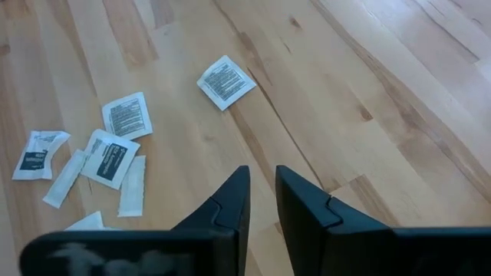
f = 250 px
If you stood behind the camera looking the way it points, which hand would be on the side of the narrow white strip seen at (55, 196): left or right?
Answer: left
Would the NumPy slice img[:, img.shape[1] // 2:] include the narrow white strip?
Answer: no
